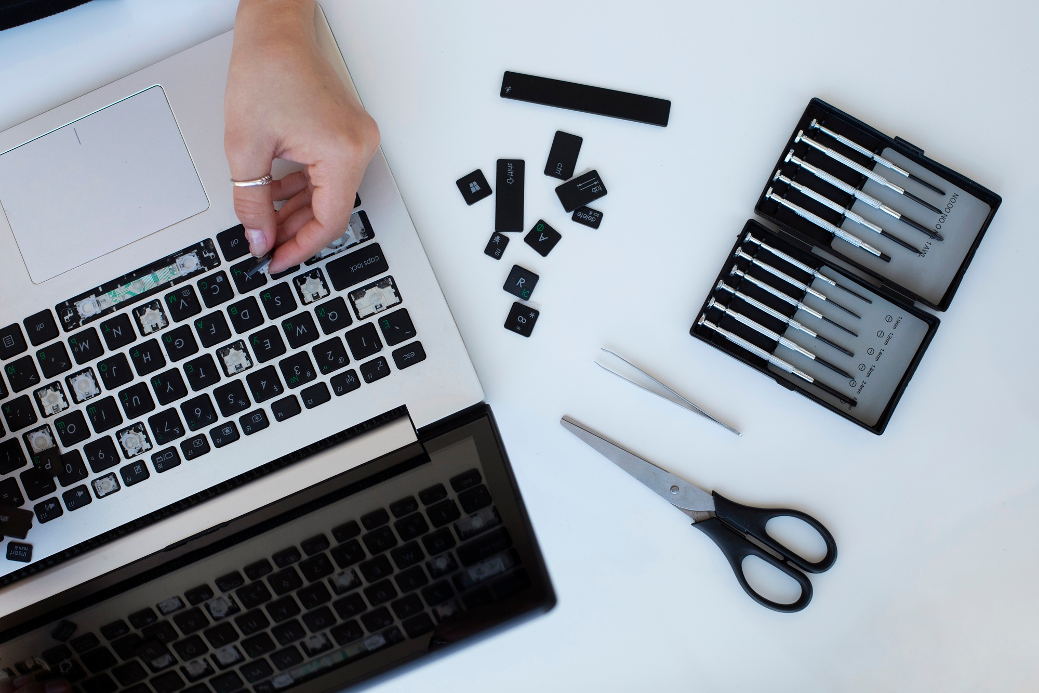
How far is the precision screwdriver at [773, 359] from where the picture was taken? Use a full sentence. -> Along the camera's viewing axis, the precision screwdriver at [773, 359] is 496 mm out.
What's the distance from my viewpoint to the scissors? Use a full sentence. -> The scissors are at a depth of 501 mm.
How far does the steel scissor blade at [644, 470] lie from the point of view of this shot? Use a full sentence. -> Relative to the camera, the steel scissor blade at [644, 470] sits at a depth of 502 mm.
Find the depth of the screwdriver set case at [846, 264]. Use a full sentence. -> The screwdriver set case at [846, 264] is at a depth of 514 mm.
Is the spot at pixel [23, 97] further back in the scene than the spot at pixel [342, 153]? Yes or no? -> yes
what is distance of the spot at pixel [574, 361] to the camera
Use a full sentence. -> The camera sees the spot at pixel [574, 361] at a depth of 513 mm.
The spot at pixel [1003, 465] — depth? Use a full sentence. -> The depth at the spot at pixel [1003, 465] is 508 mm.
